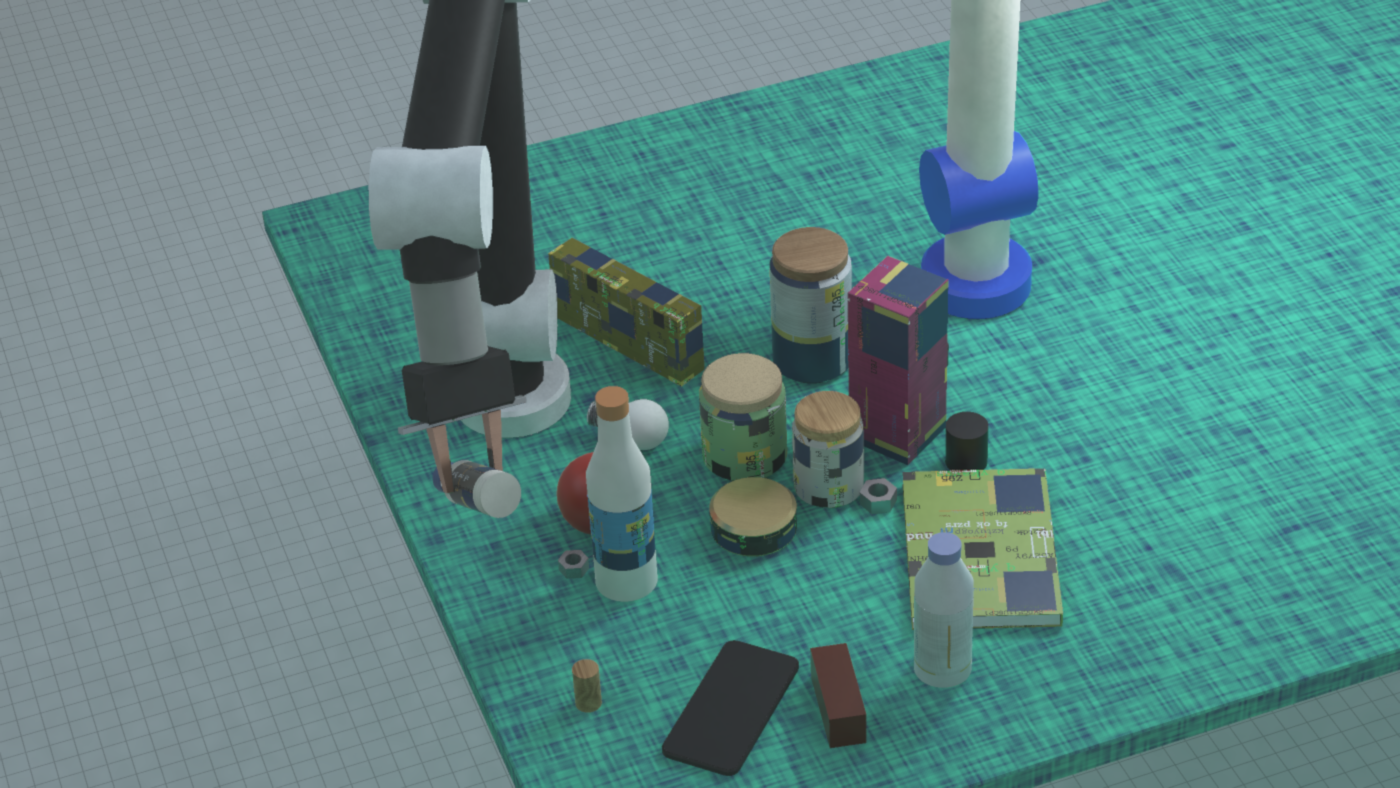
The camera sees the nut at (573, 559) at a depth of 2.85 meters.
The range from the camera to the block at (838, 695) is 2.65 meters.
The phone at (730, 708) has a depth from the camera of 2.68 meters.
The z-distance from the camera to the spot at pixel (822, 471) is 2.86 meters.
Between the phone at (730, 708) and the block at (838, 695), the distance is 0.10 meters.
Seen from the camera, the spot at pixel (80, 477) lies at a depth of 4.27 meters.
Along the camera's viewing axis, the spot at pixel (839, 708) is 2.63 meters out.
